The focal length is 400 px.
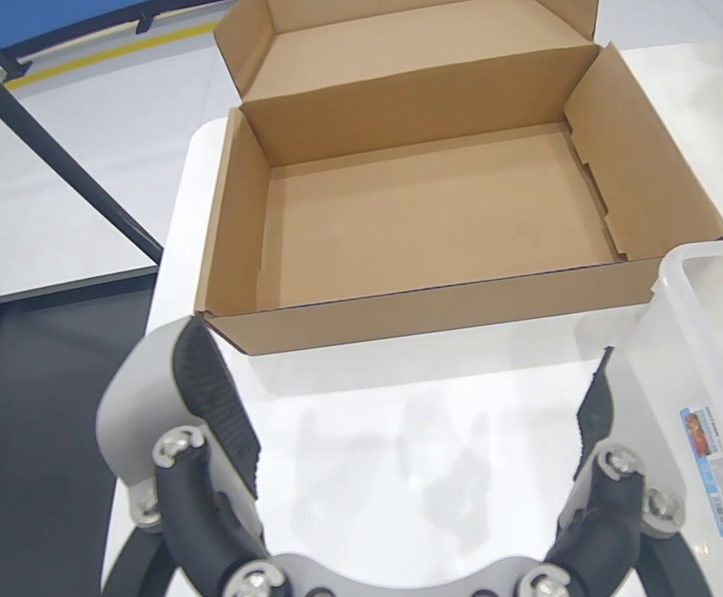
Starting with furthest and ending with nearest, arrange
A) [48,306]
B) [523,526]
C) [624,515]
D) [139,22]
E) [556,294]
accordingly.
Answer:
[139,22] > [48,306] > [556,294] > [523,526] > [624,515]

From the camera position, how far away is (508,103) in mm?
361

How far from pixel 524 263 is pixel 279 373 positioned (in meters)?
0.204

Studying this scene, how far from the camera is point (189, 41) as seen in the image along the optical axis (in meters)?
1.635

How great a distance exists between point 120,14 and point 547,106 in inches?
78.62

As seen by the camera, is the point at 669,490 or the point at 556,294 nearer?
the point at 669,490

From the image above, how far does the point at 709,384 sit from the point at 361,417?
18.9 centimetres

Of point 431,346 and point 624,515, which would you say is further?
point 431,346

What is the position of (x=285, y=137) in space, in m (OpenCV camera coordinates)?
(-0.068, -0.144, 0.373)

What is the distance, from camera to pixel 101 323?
1.819 ft

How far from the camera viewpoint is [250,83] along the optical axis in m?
0.372

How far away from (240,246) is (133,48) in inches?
74.00

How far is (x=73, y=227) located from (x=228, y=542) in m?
1.350

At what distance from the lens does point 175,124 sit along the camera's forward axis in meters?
1.326

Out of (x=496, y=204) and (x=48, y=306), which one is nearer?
(x=496, y=204)

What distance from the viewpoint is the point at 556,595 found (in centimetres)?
5.5

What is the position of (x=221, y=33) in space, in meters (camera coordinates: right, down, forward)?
(-0.116, -0.220, 0.346)

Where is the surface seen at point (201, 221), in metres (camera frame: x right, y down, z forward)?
(-0.149, -0.071, 0.383)

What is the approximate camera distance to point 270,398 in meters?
0.284

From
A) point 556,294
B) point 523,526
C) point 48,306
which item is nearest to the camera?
point 523,526

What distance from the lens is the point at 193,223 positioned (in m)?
0.382

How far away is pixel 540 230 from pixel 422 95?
15.4 cm

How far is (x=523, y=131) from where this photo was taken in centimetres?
37.8
